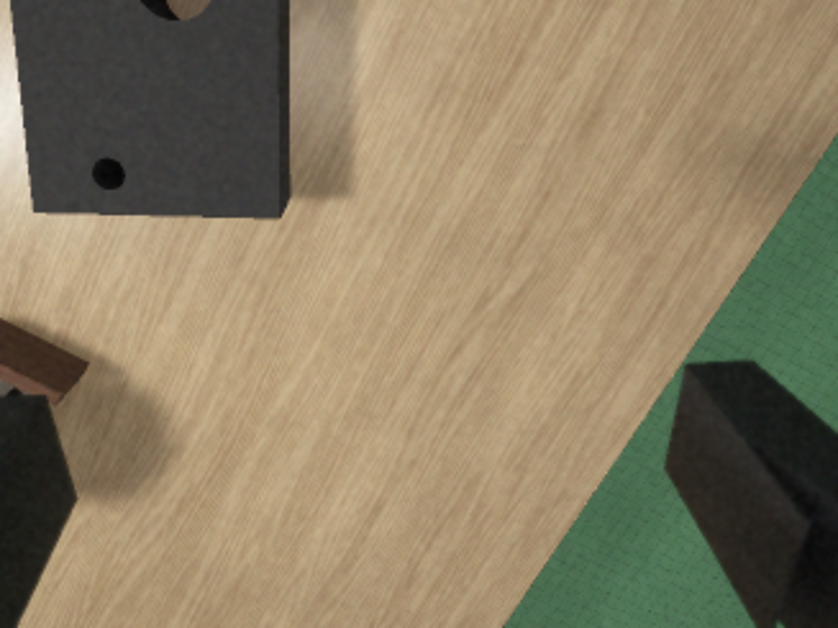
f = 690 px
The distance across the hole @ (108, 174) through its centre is 1.4 cm.
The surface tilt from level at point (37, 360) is 90°.
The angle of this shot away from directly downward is 21°.
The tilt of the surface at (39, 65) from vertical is 90°.
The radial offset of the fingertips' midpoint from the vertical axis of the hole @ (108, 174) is 10.5 cm.
